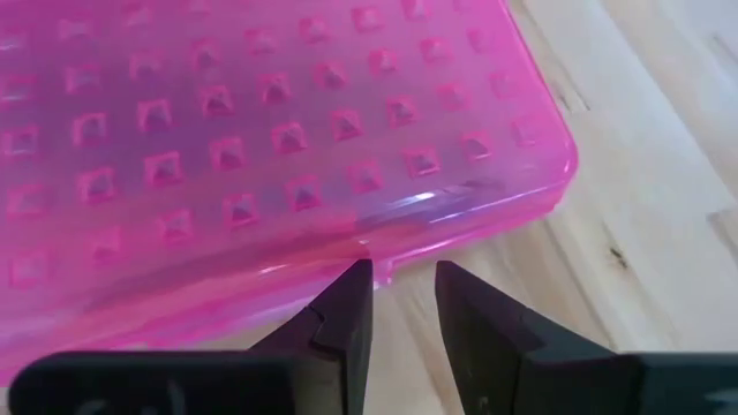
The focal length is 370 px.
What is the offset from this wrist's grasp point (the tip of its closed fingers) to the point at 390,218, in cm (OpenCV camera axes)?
(-0.5, -1.6, 0.3)

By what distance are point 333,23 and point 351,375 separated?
11.1 centimetres

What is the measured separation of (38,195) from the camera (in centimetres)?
10.5

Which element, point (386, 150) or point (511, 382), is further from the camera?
point (386, 150)

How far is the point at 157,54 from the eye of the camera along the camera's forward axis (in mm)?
119

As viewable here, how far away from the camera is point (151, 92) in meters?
0.115

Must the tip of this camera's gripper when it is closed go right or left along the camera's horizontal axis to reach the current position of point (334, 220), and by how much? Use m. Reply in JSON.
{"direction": "left", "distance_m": 0.021}

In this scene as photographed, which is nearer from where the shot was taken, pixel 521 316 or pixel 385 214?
pixel 521 316

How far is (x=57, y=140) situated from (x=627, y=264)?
0.734 feet

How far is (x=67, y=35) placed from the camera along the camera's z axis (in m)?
0.119

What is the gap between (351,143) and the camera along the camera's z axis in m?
0.115

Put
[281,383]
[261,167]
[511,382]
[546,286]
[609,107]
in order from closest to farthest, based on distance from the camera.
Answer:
1. [281,383]
2. [511,382]
3. [261,167]
4. [546,286]
5. [609,107]

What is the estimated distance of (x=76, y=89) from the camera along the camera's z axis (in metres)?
0.114

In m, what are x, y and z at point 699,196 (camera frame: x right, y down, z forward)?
(0.162, -0.007, 0.182)

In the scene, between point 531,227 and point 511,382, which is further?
point 531,227

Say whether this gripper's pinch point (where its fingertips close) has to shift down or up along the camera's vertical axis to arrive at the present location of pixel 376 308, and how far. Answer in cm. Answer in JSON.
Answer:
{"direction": "down", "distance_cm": 2.2}

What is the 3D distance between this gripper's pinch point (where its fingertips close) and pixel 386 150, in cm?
3.8

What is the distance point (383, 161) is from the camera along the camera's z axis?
114mm

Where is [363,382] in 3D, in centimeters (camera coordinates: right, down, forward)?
(-0.1, 3.9, 8.4)

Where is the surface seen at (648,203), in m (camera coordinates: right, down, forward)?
(0.134, -0.003, 0.179)

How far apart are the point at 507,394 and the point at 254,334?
108 mm

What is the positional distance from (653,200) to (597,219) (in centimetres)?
3.2

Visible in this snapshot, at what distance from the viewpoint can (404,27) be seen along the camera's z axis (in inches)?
5.04

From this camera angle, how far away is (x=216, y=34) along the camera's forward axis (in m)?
0.122

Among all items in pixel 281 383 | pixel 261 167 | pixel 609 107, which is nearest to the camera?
pixel 281 383

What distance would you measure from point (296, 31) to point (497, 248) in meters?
0.120
